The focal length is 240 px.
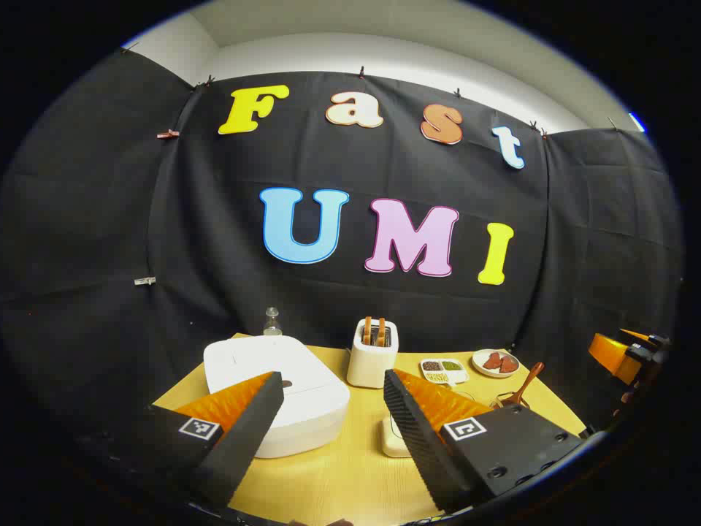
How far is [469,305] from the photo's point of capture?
81.9 cm

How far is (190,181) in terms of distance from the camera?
0.724 metres

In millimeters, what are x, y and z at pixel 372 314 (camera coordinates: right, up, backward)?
(83, -212, -828)

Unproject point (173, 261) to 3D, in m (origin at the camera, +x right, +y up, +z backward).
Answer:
(-0.712, 0.014, -0.748)

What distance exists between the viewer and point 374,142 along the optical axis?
0.775 meters

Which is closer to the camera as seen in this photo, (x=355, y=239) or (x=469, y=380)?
(x=469, y=380)

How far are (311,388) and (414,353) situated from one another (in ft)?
1.827

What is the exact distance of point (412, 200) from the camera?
2.617 ft

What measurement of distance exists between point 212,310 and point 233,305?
113 mm

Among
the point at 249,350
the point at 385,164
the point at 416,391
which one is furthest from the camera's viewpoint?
the point at 385,164

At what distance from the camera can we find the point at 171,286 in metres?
0.743

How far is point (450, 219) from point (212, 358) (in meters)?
0.884

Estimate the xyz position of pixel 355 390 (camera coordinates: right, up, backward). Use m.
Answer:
(0.022, -0.393, -0.550)

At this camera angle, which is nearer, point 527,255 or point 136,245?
point 136,245

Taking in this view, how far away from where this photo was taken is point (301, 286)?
32.33 inches

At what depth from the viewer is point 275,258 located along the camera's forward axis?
81.1cm

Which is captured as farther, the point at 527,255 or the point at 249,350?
the point at 527,255

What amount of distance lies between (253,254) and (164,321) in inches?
20.93

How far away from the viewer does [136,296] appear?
618 millimetres

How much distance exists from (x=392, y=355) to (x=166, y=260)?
0.915 m

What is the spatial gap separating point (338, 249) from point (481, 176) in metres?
0.677

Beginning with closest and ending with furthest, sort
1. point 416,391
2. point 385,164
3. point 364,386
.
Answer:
point 416,391 < point 364,386 < point 385,164

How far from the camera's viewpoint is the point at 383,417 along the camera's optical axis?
44.0 centimetres
